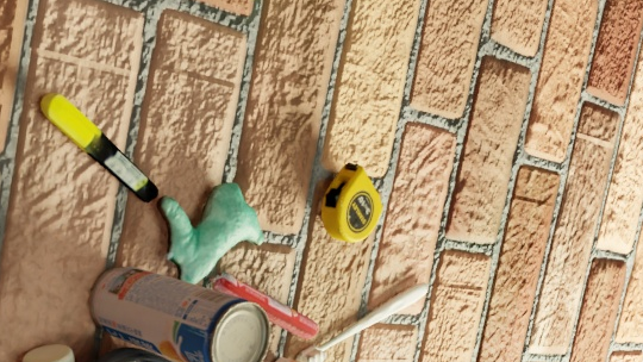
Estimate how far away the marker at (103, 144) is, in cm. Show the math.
Edges: (42, 96), (157, 197)
Physical size across the line of sight ~ 10.5 cm
Size in the image = sqrt((157 - 42)**2 + (197 - 96)**2) = 153 px
Focal length ~ 1090 px
Depth = focal length * physical size / size in the image = 1090 * 10.5 / 153 = 74.8 cm
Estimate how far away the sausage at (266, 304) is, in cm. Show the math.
Edges: (212, 277), (317, 335)
Physical size across the line of sight ~ 9.7 cm
Size in the image = sqrt((317 - 212)**2 + (335 - 277)**2) = 120 px
Depth = focal length * physical size / size in the image = 1090 * 9.7 / 120 = 88.1 cm
